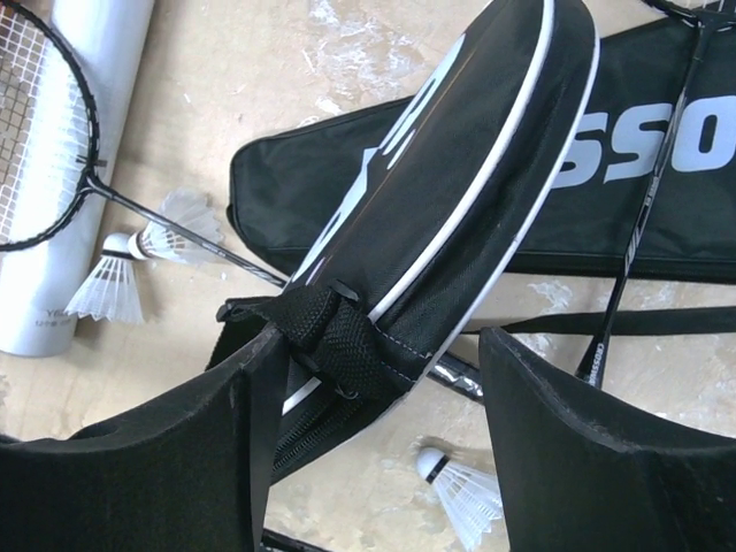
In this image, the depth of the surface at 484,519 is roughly 0.36 meters.
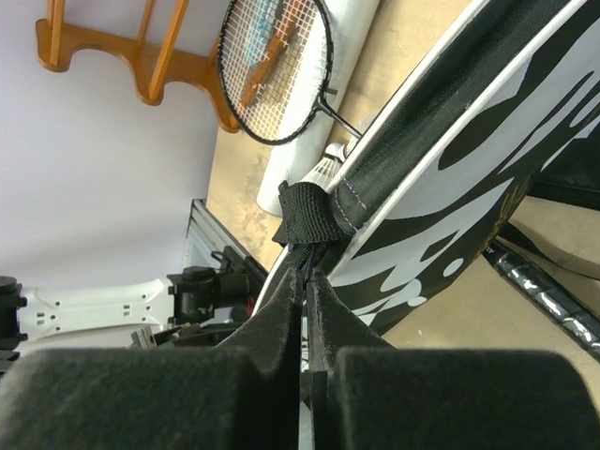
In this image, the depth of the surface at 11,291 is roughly 0.51 meters.
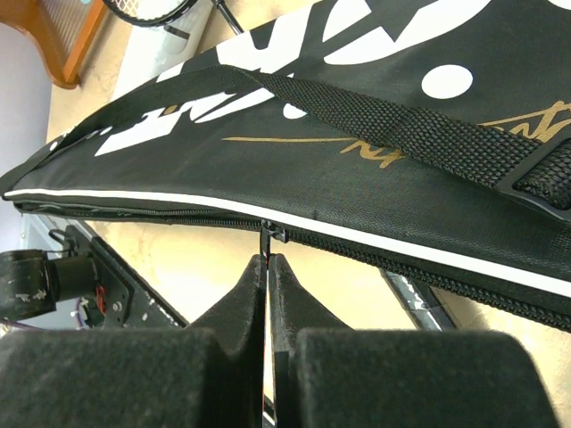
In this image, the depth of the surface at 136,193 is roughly 0.18 meters.
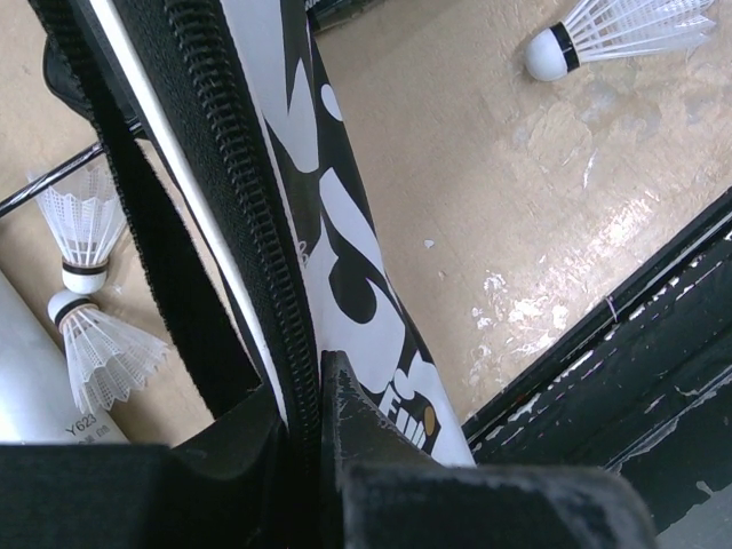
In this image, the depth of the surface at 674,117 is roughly 0.28 meters.
